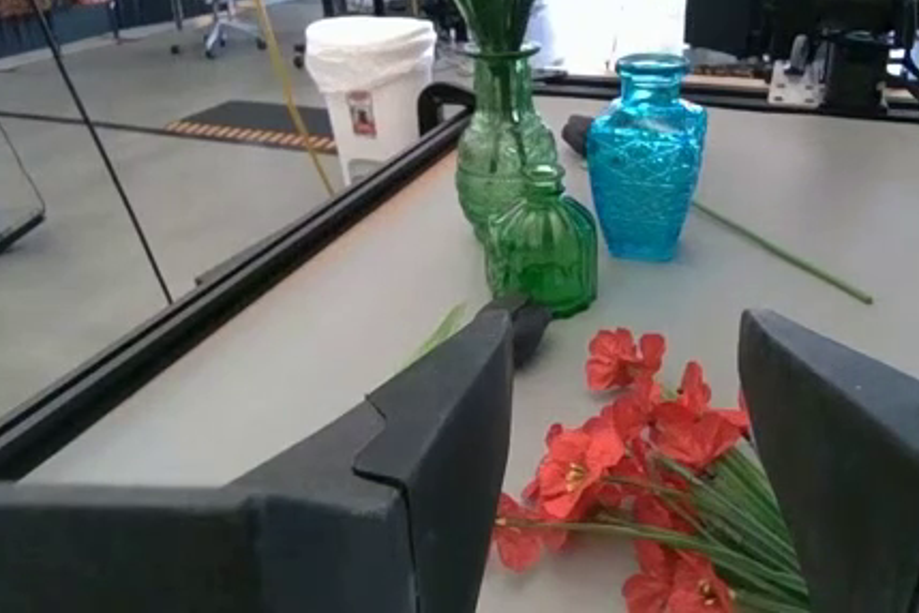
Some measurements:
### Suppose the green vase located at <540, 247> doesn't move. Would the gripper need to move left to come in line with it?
Yes

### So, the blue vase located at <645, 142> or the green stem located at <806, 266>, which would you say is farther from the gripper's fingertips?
green stem

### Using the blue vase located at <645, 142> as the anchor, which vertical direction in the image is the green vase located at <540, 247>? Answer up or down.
down

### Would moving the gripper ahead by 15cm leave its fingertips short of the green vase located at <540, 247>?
Yes

